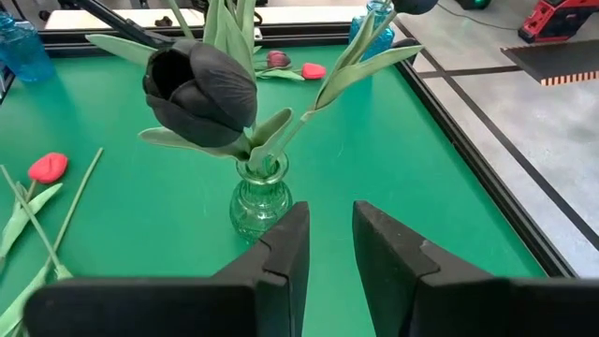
Prompt: open gripper how much for the near-black flower at 198,83? Roughly is fine. Reply in plain English.
Response: roughly 0.04 m

Prompt: What's the distance to the near-black flower at 198,83 from the camera position? Roughly is fine. Reply in plain English.
Response: 0.09 m.

Prompt: Which object lies further away from the lens, the red tulip at 47,169 or the long leaf at 134,51? Reply in plain English.
Response: The red tulip is the more distant one.

